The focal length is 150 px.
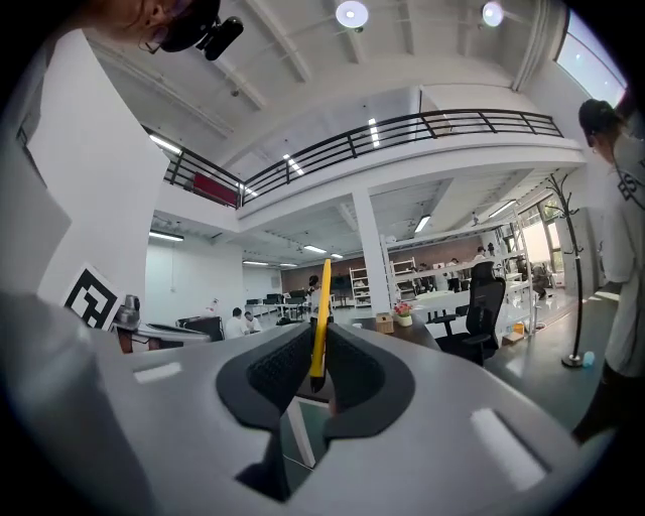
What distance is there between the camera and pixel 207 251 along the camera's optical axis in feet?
10.194

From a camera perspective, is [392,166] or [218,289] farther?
[218,289]

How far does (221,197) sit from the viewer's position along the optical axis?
2.578 m

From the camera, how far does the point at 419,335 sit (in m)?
0.839

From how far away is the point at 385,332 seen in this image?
100.4 cm

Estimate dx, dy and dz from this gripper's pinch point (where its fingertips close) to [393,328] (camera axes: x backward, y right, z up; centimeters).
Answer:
(-96.7, 56.9, -52.2)

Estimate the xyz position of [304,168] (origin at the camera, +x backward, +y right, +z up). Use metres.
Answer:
(-2.546, -0.323, 1.586)

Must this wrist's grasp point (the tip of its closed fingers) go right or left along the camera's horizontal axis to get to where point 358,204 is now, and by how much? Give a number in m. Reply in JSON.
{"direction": "right", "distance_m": 0.444}

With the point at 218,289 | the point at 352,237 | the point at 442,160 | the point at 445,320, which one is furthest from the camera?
the point at 352,237

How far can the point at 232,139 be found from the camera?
338.7cm

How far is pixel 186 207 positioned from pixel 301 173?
2.013 metres

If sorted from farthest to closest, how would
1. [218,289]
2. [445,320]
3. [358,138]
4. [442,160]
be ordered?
1. [218,289]
2. [358,138]
3. [442,160]
4. [445,320]

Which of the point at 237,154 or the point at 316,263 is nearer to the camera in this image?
the point at 237,154

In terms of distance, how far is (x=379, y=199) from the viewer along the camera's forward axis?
8.269 feet

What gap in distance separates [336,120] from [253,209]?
12.503ft

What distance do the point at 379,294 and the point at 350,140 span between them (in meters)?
2.349

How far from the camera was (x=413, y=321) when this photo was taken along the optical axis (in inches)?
43.21

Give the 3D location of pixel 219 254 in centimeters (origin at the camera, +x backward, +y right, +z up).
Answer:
(-339.2, -259.6, 2.7)

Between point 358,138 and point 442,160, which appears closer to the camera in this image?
point 442,160

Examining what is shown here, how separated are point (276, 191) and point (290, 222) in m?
0.923

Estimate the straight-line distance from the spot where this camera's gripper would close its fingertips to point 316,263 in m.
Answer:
5.241

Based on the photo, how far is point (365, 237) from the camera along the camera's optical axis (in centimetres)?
171.0

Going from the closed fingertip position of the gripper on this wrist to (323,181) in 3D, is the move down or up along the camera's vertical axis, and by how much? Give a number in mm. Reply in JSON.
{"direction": "up", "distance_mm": 1051}

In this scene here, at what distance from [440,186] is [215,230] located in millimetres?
4051

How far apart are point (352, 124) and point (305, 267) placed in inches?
198.01

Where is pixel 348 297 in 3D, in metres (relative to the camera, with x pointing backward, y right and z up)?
(-5.481, 0.952, -1.572)

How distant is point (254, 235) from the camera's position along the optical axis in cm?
313.1
